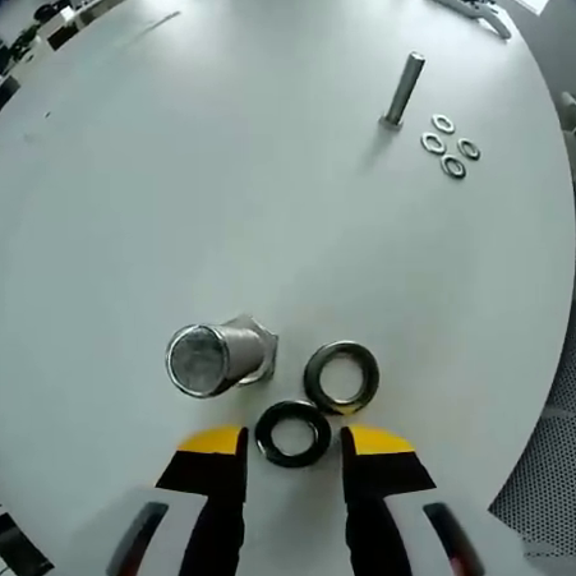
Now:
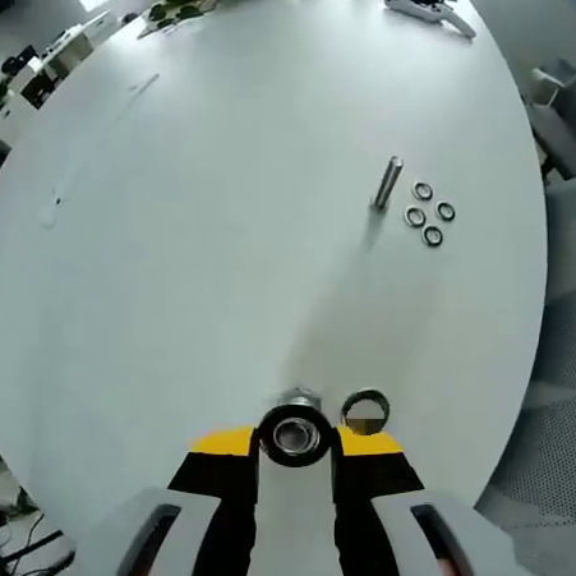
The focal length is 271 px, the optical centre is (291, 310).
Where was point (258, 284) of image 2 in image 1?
[224, 181]
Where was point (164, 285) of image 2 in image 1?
[117, 183]
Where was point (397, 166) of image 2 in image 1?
[418, 60]
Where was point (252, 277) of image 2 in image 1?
[218, 174]
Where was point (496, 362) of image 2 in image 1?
[523, 340]
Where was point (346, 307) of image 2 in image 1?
[336, 221]
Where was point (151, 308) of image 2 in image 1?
[96, 209]
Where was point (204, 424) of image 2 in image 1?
[121, 361]
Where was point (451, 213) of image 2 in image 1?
[476, 154]
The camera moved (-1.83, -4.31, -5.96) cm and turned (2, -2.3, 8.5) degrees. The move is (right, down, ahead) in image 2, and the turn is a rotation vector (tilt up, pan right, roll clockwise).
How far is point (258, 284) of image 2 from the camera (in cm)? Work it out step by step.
Same point in image 1: (224, 181)
Lens distortion: too large to triangulate
Estimated depth ~ 20.3 cm
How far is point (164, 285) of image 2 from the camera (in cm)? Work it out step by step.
Same point in image 1: (117, 183)
Lens distortion: too large to triangulate
Estimated depth ~ 21.1 cm
